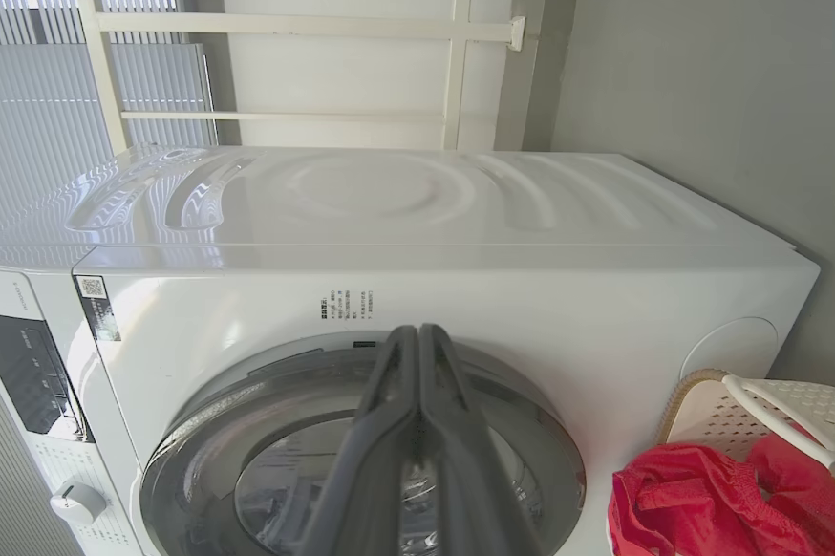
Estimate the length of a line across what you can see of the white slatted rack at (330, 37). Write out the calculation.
Actual size ≈ 88.2 cm
Endpoints: (85, 37), (522, 37)
Apparent size = 522 − 85 = 437 px
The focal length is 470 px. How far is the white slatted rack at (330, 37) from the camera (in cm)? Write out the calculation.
Depth = focal length × actual size ÷ apparent size = 470 × 88.2 ÷ 437 = 94.9 cm
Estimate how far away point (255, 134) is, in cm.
109.3
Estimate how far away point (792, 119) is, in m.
0.476
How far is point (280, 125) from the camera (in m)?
1.088
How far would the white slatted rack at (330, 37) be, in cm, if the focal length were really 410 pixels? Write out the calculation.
Depth = focal length × actual size ÷ apparent size = 410 × 88.2 ÷ 437 = 82.8 cm
